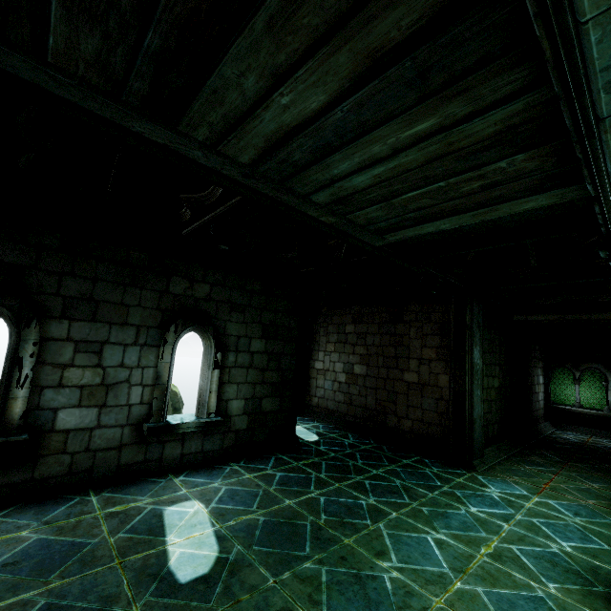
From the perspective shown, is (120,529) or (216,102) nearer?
(216,102)

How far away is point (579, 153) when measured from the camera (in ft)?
7.80

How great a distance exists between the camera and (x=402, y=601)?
3199 millimetres

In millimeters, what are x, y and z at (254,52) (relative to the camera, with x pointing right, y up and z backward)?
(-326, 1610, -1948)

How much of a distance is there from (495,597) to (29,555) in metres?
5.22

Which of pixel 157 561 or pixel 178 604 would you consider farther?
pixel 157 561

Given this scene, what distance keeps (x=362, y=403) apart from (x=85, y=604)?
839cm

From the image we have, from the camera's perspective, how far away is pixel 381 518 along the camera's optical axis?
480 cm

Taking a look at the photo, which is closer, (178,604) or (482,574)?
(178,604)

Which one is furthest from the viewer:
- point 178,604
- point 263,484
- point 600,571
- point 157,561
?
point 263,484

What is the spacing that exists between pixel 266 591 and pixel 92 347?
4.43 meters

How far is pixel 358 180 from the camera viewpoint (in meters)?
3.30

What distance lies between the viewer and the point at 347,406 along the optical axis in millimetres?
10672

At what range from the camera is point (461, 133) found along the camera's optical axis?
2.49 meters

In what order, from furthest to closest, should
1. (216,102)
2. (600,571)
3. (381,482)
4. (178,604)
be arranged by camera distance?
(381,482) → (600,571) → (178,604) → (216,102)

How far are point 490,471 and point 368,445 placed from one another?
2966 mm

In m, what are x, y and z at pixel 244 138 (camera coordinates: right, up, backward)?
(-0.55, 1.51, -2.77)

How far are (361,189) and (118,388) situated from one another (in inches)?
206

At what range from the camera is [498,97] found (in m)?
2.13

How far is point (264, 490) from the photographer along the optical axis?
545 cm

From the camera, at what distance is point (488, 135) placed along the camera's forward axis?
98.0 inches

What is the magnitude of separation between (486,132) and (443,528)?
209 inches

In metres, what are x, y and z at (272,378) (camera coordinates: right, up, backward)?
(-0.83, -1.83, -7.66)
